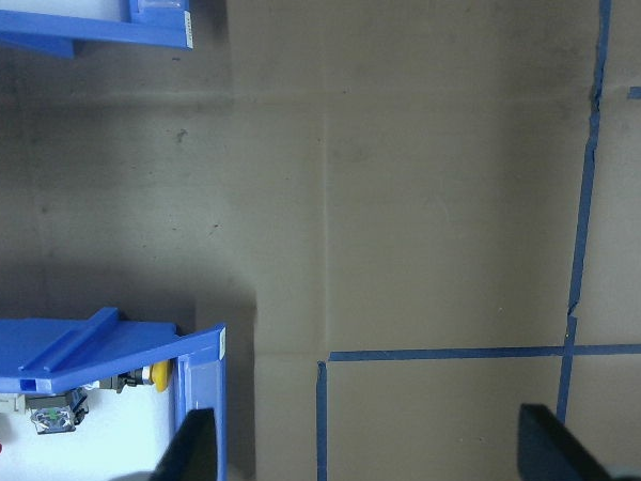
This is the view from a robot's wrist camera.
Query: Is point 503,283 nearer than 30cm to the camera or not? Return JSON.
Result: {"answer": false}
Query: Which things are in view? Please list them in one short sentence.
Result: In view are a brown surface with strips of blue tape, two partly visible blue bins, some small items in the lower-left bin, and two dark gripper fingers.
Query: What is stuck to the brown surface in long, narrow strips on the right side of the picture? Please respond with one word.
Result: Tape
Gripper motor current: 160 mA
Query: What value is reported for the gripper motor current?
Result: It is 160 mA.
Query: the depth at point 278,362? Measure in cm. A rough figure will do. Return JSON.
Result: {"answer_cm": 48}
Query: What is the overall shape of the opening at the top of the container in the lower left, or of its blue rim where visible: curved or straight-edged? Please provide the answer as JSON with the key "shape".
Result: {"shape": "straight-edged"}
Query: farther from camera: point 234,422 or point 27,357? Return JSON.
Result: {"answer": "point 234,422"}
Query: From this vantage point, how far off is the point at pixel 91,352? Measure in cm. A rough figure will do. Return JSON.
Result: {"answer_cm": 39}
